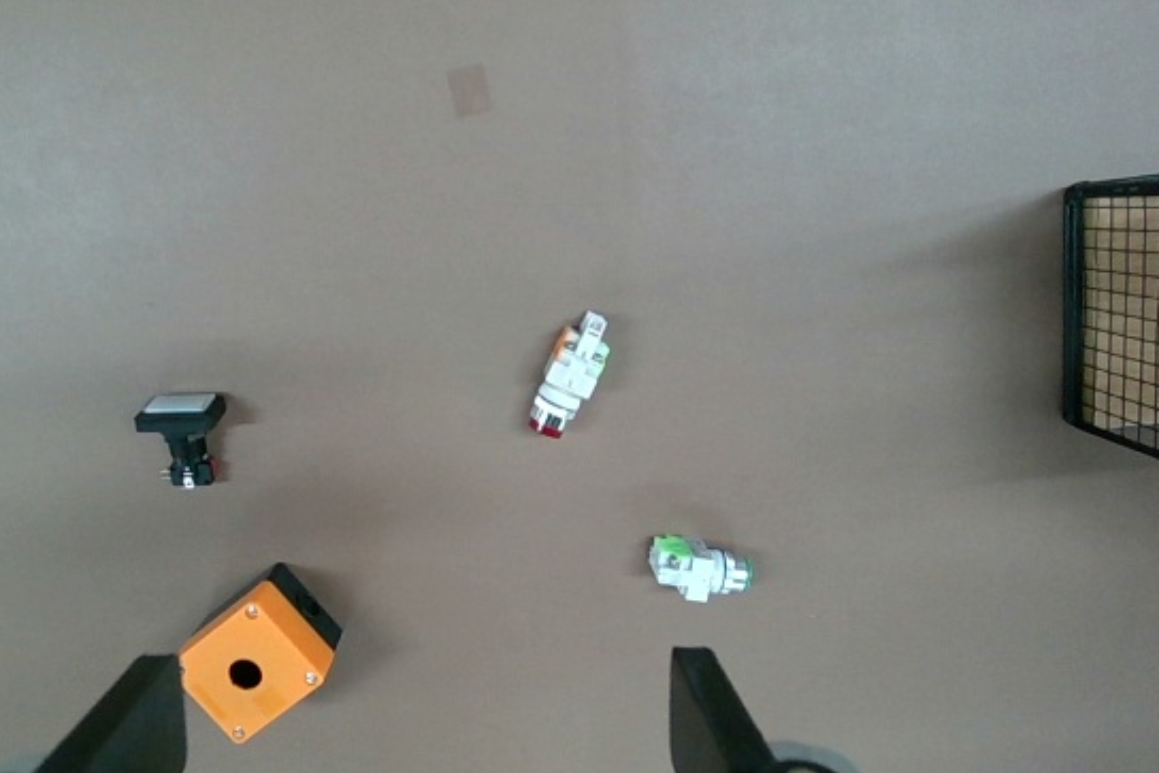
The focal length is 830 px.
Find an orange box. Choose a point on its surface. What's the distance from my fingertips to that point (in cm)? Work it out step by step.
Where the fingertips would meet: at (432, 670), depth ≈ 16.4 cm
Orange box: at (258, 654), depth ≈ 52.3 cm
Forward = object depth − fingertip depth = 52.3 − 16.4 = 35.9 cm
Right of the fingertips ≈ -13.3 cm
Down from the fingertips ≈ 12.6 cm
Total distance = √(forward² + right² + down²) = √(35.9² + (-13.3)² + 12.6²) = 40.3 cm
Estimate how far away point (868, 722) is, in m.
0.59
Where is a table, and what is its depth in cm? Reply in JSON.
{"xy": [435, 52], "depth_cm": 51.3}
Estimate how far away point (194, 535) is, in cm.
57.9
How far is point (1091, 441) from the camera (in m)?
0.55
